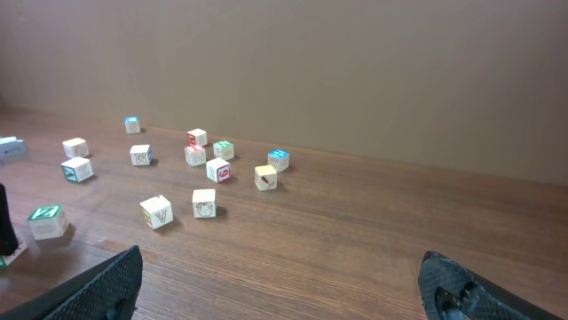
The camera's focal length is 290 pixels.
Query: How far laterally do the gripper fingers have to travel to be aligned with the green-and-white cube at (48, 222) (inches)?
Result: Maybe 11.4 in left.
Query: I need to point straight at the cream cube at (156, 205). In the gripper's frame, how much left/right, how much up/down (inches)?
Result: The gripper should go 6.6 in left and 5.7 in down.
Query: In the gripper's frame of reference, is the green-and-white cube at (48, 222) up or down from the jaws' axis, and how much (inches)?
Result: You'd move 5.8 in down.
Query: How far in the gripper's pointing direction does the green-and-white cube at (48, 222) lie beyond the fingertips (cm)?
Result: Roughly 21.4 cm.
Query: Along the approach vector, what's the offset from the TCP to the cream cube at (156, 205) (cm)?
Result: 24.9 cm along the approach axis.
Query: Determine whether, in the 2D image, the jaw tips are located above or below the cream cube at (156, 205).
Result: In the 2D image, the jaw tips are below the cream cube at (156, 205).
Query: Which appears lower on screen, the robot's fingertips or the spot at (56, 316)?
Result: In the picture, the spot at (56, 316) appears lower than the robot's fingertips.
